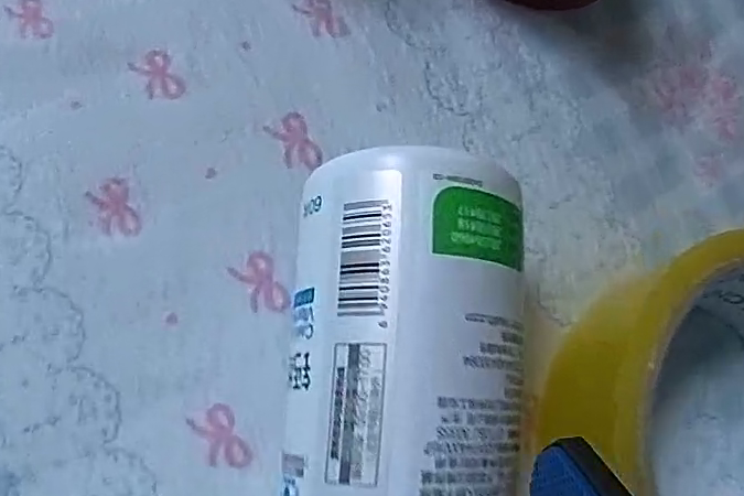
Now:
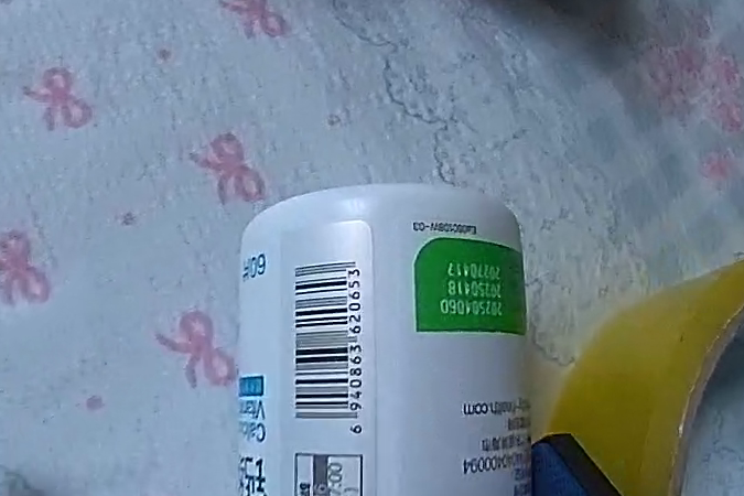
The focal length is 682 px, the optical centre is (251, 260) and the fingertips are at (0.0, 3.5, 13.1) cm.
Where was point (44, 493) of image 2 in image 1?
[122, 392]
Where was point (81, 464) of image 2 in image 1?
[155, 369]
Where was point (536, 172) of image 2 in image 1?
[546, 161]
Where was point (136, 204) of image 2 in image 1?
[217, 162]
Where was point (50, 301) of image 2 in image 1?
[141, 235]
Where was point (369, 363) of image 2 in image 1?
[395, 275]
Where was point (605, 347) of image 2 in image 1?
[599, 315]
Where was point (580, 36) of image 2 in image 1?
[592, 53]
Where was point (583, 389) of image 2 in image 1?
[577, 349]
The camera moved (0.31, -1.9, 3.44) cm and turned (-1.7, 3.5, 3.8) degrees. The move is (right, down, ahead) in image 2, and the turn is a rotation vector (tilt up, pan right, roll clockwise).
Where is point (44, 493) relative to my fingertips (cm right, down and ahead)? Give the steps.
Same point in image 1: (122, 392)
Lens distortion: too large to triangulate
Depth by eye ≈ 13.6 cm
Right of the camera ≈ -4.5 cm
Down from the camera ≈ 5.0 cm
From the fingertips = (right, down, depth) - fingertips = (-4.5, 5.0, 13.6) - (0.0, 3.5, 13.1) = (-4.5, 1.5, 0.5) cm
Would closing now pinch that exact spot? maybe
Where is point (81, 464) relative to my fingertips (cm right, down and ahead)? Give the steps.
Same point in image 1: (155, 369)
Lens distortion: too large to triangulate
Depth by eye ≈ 13.8 cm
Right of the camera ≈ -3.6 cm
Down from the camera ≈ 4.4 cm
From the fingertips = (right, down, depth) - fingertips = (-3.6, 4.4, 13.8) - (0.0, 3.5, 13.1) = (-3.6, 0.9, 0.7) cm
Would closing now pinch that exact spot? maybe
